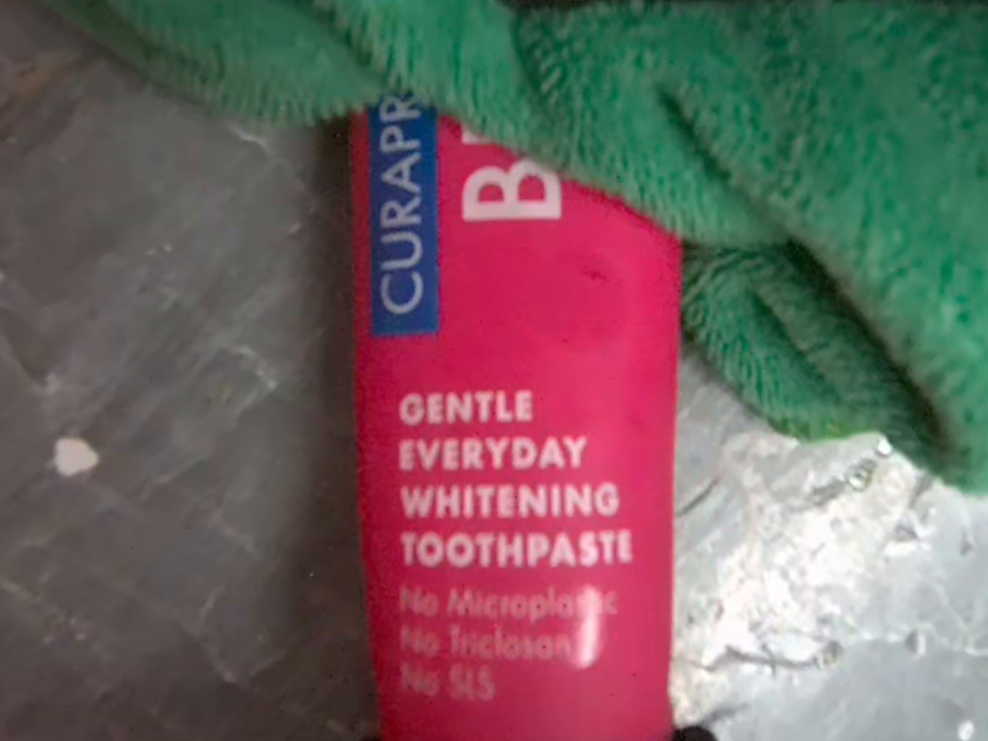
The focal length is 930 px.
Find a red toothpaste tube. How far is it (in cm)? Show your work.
Pixel: (521, 280)
Edge pixels: (367, 595), (671, 593)
Span in the image = √((671 − 367)² + (595 − 593)²) = 304 px
Real span ≈ 2.8 cm
Distance from the camera = focal length × real span ÷ span in the image = 930 × 2.8 ÷ 304 = 8.6 cm
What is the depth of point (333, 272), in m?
0.109
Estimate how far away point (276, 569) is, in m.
0.107
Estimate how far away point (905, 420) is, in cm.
9.1
